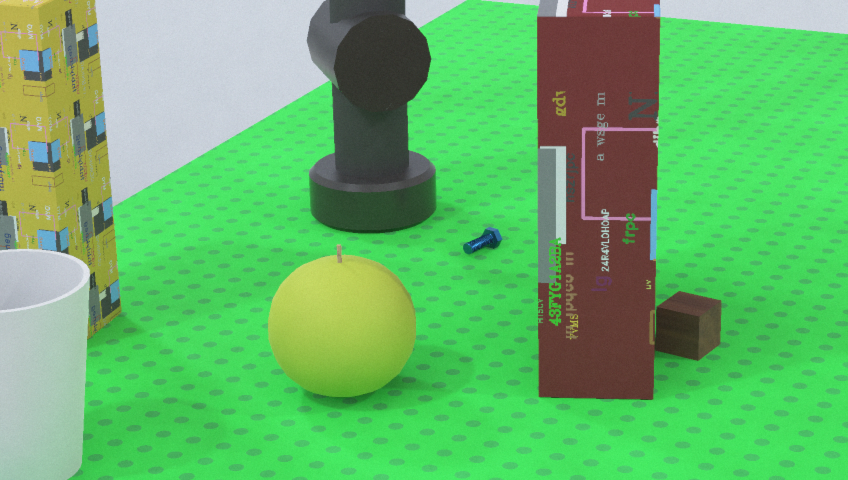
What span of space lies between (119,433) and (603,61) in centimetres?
32.7

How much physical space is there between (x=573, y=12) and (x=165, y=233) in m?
0.431

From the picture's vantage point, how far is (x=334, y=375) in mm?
1097

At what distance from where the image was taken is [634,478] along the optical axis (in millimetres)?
1034

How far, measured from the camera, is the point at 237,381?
1154 mm

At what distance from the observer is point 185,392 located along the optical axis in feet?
3.747

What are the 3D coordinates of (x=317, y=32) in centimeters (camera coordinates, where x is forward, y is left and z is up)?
(136.3, 7.1, 13.9)

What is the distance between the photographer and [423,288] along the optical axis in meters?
1.276

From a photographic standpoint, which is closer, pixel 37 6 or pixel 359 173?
pixel 37 6

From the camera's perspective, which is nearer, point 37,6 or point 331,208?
point 37,6

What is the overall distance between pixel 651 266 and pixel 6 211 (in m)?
0.375

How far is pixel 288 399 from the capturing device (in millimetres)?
1130

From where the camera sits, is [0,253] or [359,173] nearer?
[0,253]

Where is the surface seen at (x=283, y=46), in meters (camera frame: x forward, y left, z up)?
(3.689, 0.255, 0.351)

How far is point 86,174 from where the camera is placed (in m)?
1.191

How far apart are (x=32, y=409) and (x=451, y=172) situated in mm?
530

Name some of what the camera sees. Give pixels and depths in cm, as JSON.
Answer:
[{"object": "bolt", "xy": [484, 241], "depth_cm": 132.8}]

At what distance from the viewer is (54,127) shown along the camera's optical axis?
3.774ft
